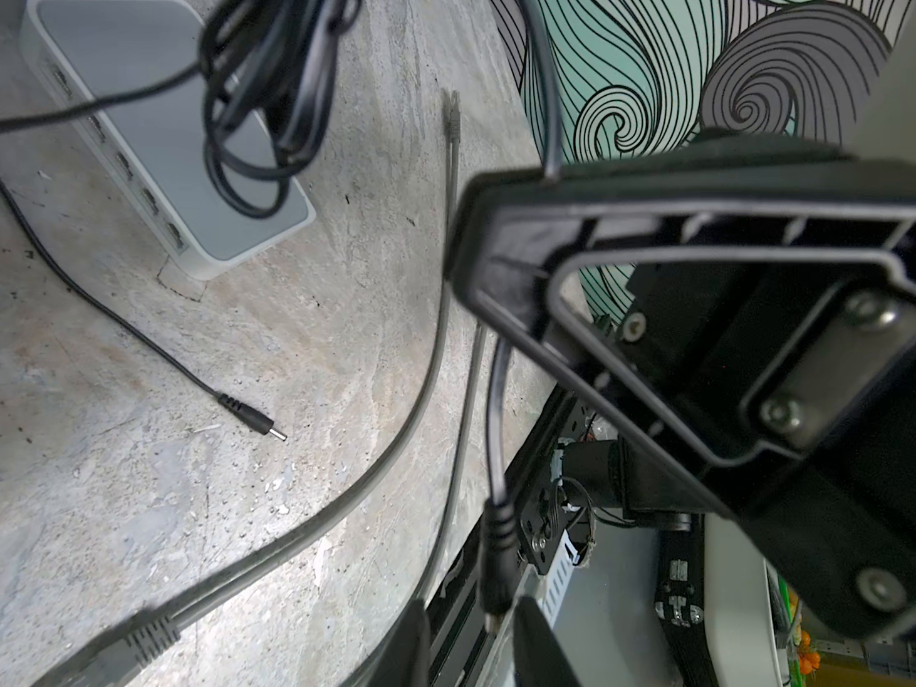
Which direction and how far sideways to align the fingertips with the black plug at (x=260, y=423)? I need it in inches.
left by 3.9 inches

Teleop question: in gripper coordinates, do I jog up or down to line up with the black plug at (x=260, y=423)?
down

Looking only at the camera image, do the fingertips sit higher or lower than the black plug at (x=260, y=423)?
lower

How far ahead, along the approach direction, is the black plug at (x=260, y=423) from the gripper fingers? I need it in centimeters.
11.4 centimeters

